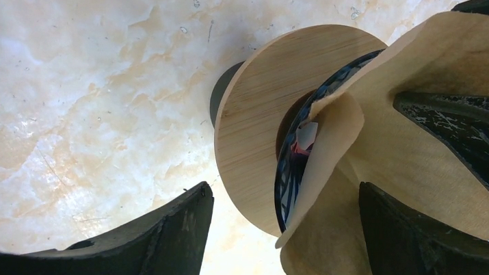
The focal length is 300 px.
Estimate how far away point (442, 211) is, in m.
0.139
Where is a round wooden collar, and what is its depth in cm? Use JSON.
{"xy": [289, 66], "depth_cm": 14.1}
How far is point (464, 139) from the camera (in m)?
0.113
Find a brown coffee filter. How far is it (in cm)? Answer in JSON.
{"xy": [460, 55], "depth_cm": 9.8}
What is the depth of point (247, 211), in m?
0.156
